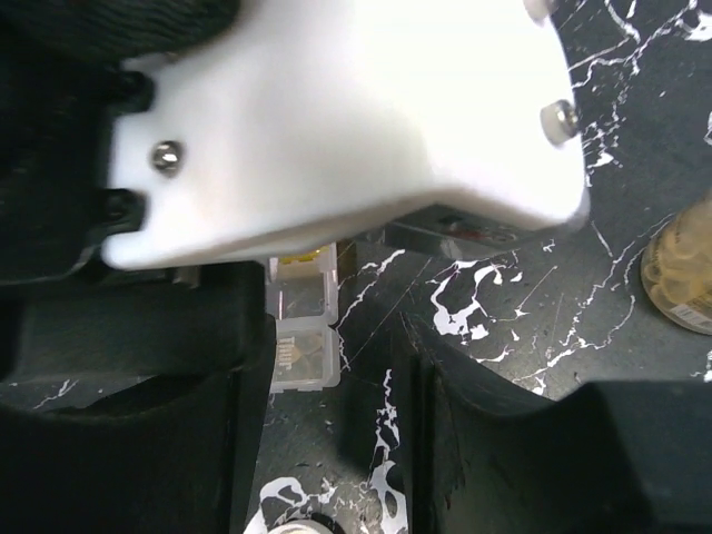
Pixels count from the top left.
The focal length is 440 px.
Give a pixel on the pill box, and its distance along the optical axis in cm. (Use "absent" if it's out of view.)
(x=300, y=339), 19.1 centimeters
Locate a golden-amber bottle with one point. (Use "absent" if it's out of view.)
(x=679, y=278)
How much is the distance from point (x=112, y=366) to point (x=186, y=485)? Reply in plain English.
That's roughly 3.0 centimeters.
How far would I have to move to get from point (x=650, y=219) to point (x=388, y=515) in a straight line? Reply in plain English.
Close to 17.1 centimeters.
